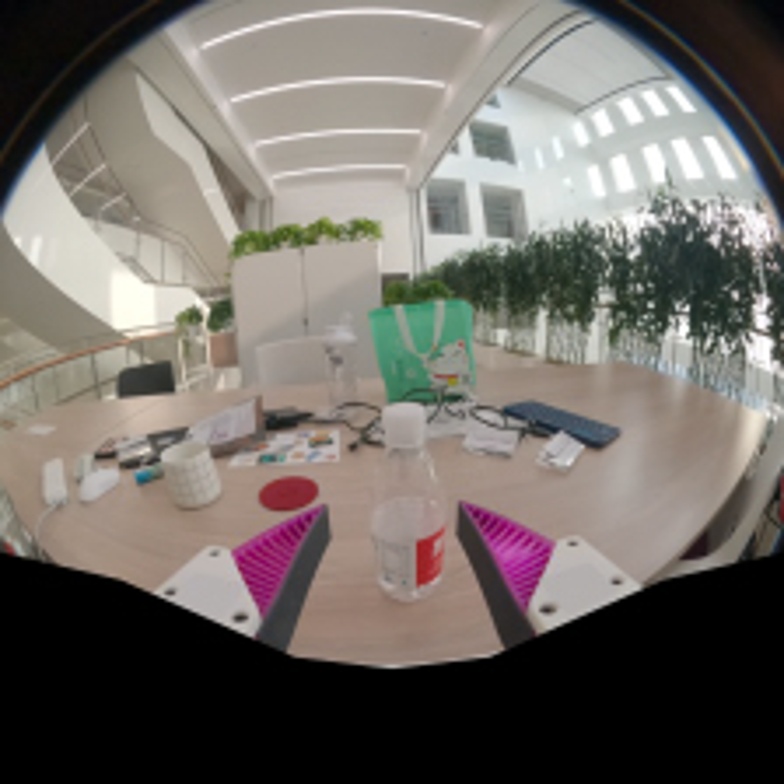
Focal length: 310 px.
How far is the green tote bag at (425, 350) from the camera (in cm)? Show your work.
True span ~ 23.6 cm
Edge pixels: (376, 356), (470, 346)
Span in the image = sqrt((470 - 376)**2 + (356 - 346)**2) = 95 px
Distance = focal length * true span / span in the image = 310 * 23.6 / 95 = 77.0 cm
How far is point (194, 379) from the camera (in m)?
3.153
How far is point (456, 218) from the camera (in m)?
6.243
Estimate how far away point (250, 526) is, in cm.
31.8
